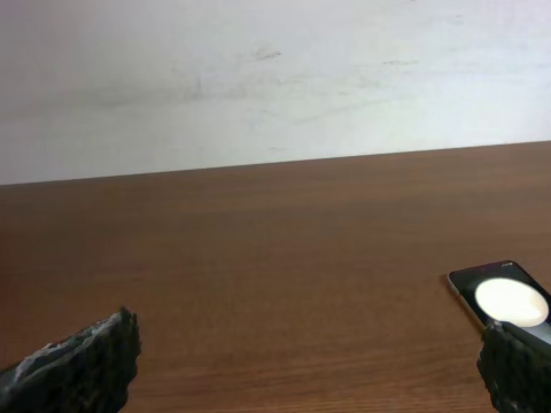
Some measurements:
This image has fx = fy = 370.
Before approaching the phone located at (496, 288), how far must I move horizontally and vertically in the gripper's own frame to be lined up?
The gripper should go 16.2 centimetres to the right and 14.0 centimetres down.
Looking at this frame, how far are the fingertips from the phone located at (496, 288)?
About 29.1 centimetres from the phone located at (496, 288).
